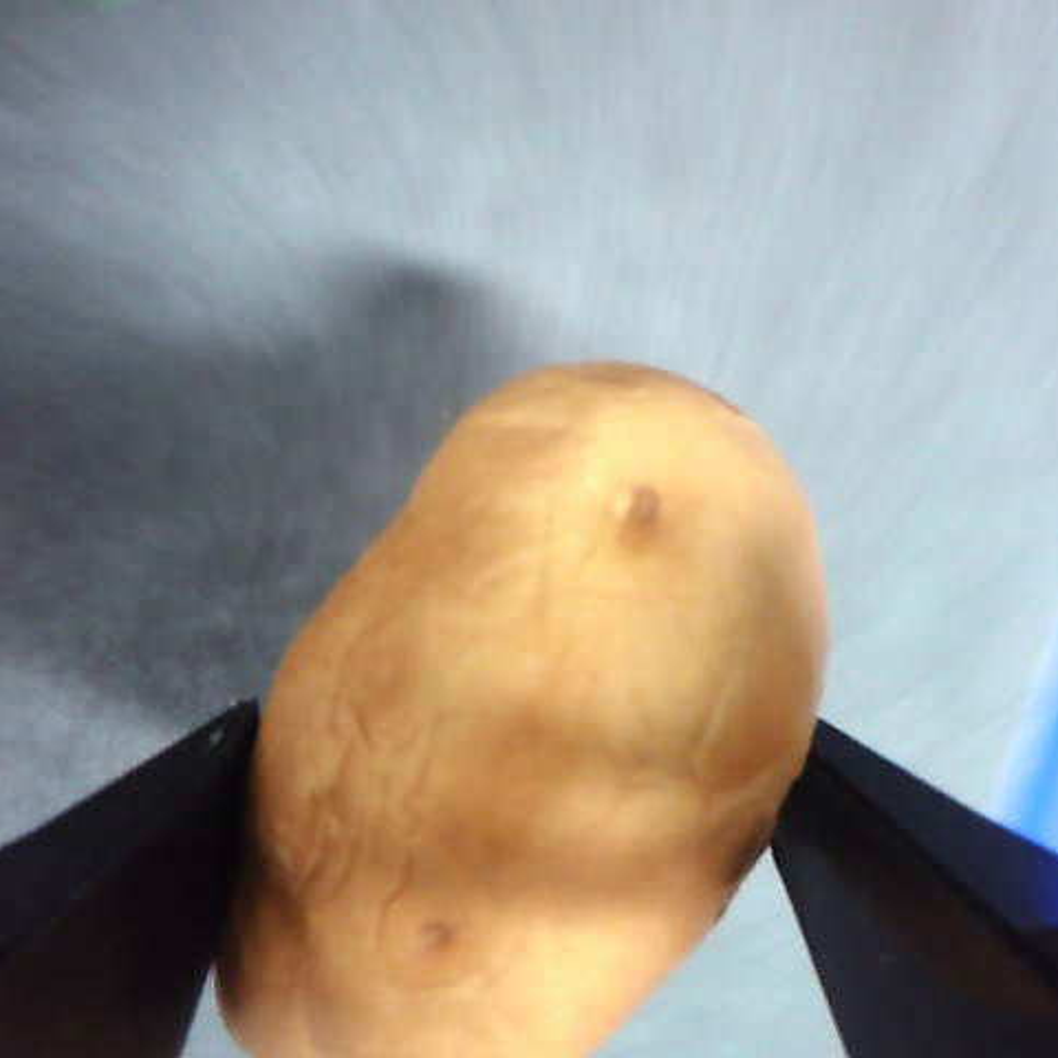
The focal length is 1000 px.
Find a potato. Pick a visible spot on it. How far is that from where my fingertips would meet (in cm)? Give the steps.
Where the fingertips would meet: at (507, 732), depth ≈ 13.3 cm
Potato: at (538, 726), depth ≈ 8.7 cm
Forward = object depth − fingertip depth = 8.7 − 13.3 = -4.6 cm
Right of the fingertips ≈ 0.3 cm
Down from the fingertips ≈ -1.0 cm
Total distance = √(forward² + right² + down²) = √((-4.6)² + 0.3² + (-1.0)²) = 4.7 cm
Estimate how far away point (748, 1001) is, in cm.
20.1
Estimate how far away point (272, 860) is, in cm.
9.9
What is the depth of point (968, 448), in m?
0.182
